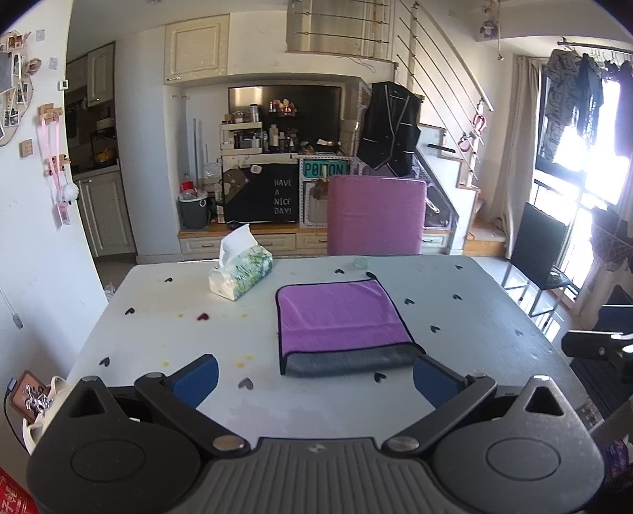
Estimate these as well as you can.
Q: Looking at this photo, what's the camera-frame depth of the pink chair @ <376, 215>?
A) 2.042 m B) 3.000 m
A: A
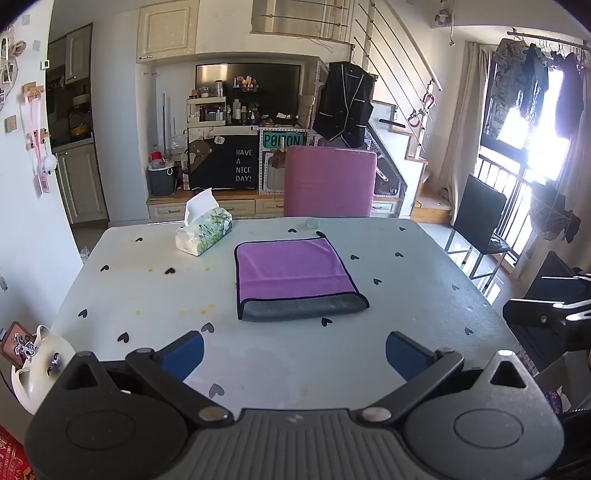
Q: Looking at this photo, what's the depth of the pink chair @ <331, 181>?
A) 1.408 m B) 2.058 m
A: B
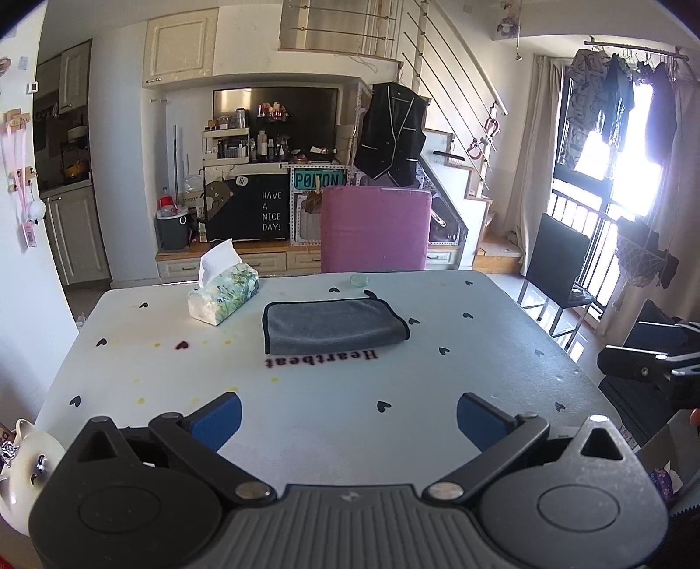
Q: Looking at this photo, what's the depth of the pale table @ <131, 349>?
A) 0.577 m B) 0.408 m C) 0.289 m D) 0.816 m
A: A
